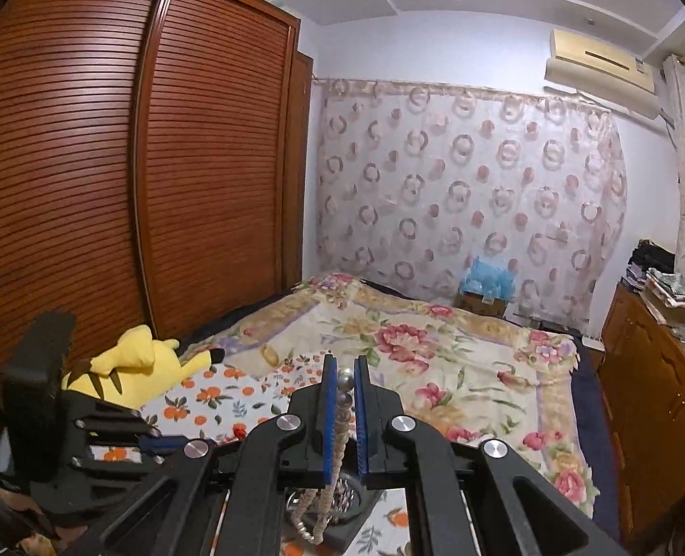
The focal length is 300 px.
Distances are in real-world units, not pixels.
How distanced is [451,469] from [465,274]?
6.948 feet

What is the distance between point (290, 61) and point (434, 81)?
111.5cm

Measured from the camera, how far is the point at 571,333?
4.979ft

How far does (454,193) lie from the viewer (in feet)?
6.134

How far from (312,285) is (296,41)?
1.285 metres

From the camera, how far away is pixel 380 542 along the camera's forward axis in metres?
0.233

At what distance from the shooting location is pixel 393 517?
0.266 meters

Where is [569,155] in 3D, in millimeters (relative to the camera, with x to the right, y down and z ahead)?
(1453, -815, 1375)

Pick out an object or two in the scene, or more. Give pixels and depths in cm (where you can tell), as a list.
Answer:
- box [351, 528]: 25.2 cm
- slatted wardrobe [106, 160]: 62.5 cm
- necklace [344, 396]

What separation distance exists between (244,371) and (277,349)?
0.560ft

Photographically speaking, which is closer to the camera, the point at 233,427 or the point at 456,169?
the point at 233,427

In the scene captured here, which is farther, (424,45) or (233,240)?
(424,45)

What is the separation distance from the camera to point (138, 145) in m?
0.679

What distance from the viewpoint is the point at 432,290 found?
84.15 inches

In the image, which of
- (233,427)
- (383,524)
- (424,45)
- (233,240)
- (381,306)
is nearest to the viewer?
(383,524)

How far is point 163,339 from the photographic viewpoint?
0.918 metres

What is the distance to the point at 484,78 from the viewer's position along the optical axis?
151.6 centimetres

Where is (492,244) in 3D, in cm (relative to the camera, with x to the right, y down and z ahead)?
(103.0, -24.3, 184.8)
